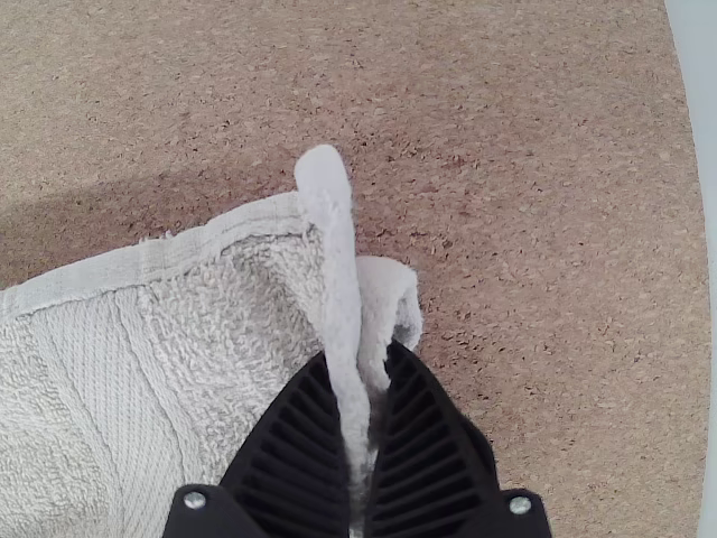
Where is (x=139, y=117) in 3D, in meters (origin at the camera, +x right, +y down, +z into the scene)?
(-0.053, -0.039, 0.130)

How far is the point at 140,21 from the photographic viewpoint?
13.0 cm

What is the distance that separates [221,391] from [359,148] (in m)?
0.06

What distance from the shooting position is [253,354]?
12.7 cm

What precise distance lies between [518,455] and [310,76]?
9.4 centimetres

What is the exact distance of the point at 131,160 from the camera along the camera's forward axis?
13.1 centimetres

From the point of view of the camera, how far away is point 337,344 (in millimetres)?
120

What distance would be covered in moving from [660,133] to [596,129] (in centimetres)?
1.6

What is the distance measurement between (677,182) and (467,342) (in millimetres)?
60

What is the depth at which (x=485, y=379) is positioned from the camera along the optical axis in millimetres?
127

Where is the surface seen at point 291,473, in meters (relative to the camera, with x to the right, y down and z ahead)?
(-0.013, 0.033, 0.101)

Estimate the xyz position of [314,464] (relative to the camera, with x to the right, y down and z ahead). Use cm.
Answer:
(-0.9, 3.2, 10.4)

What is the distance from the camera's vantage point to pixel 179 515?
8.3cm

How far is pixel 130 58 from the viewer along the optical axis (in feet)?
0.43

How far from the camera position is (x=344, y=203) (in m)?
0.12

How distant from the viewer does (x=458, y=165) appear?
0.409 feet

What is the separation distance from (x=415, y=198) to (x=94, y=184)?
7.5cm

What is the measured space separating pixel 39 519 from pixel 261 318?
87mm
